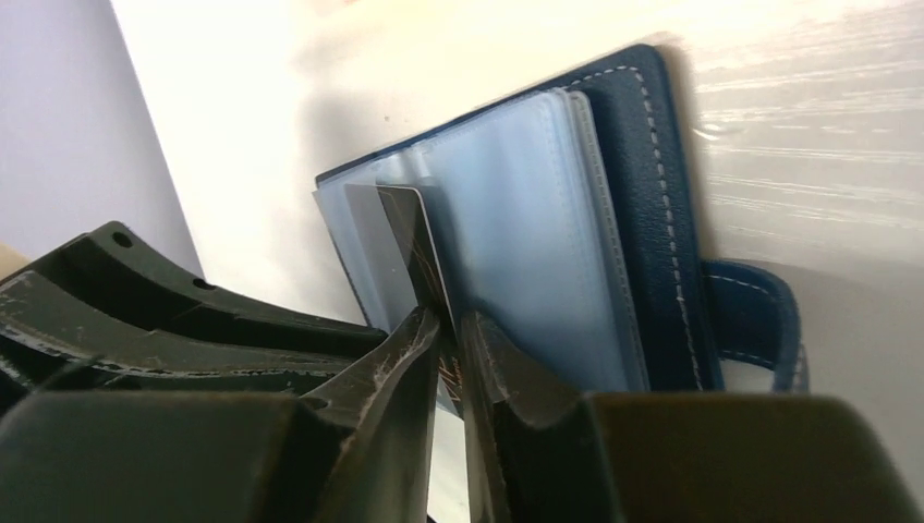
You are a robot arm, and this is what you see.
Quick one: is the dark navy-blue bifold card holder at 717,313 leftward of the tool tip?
No
